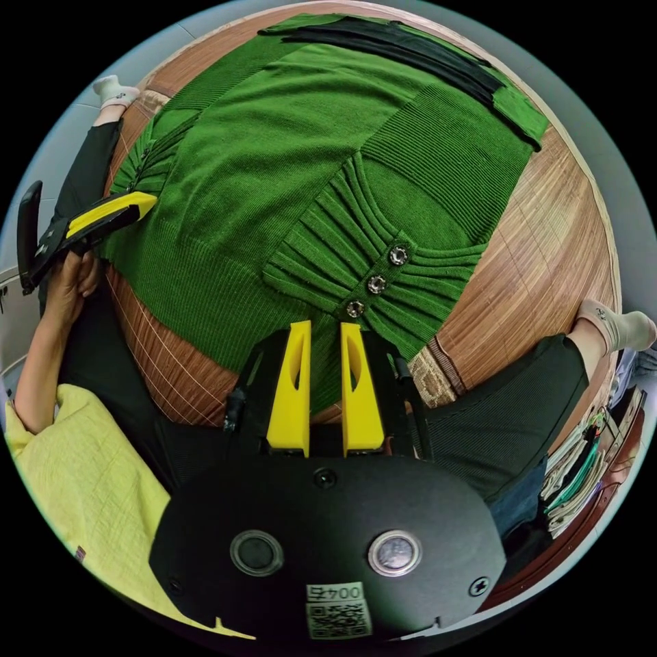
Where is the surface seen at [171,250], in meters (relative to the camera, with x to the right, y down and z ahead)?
(-0.176, -0.091, 0.156)

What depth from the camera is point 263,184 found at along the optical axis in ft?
0.46

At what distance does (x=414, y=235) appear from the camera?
0.506 ft

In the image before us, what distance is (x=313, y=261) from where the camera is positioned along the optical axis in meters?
0.16

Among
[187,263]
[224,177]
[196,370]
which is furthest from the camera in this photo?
[196,370]

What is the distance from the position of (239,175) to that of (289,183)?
0.181ft

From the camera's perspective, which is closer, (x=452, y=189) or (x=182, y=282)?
(x=452, y=189)

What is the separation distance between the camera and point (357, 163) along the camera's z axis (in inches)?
5.20

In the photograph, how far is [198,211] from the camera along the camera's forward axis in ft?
0.47

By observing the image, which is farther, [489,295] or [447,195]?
[489,295]

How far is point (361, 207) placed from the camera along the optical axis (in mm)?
146

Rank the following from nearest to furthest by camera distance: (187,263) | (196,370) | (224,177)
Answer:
1. (224,177)
2. (187,263)
3. (196,370)

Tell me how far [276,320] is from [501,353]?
27.8 cm

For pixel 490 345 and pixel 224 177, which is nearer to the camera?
pixel 224 177

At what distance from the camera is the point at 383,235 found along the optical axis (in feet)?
0.49

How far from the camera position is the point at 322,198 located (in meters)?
0.15

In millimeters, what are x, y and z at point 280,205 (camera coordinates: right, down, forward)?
(-45, -115, 147)

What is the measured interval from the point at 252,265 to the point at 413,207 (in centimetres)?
16.2

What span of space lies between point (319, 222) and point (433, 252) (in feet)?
0.35

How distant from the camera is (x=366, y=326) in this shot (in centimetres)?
17.5

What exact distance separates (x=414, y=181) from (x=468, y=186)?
66 mm

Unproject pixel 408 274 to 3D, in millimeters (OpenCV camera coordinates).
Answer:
(70, -53, 159)
